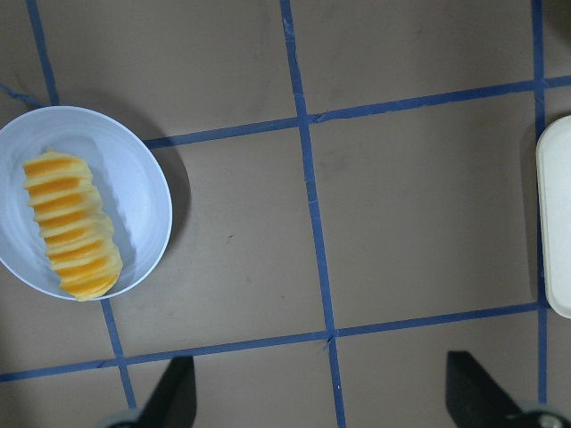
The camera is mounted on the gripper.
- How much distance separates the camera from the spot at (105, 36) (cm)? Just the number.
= 40.3
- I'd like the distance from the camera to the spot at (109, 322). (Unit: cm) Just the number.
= 47.1
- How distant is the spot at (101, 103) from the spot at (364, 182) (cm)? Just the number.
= 27.9
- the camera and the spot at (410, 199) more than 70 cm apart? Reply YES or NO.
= NO
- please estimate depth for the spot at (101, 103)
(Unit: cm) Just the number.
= 41.8
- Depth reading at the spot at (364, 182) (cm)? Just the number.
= 43.2
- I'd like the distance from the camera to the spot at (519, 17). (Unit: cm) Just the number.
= 39.6
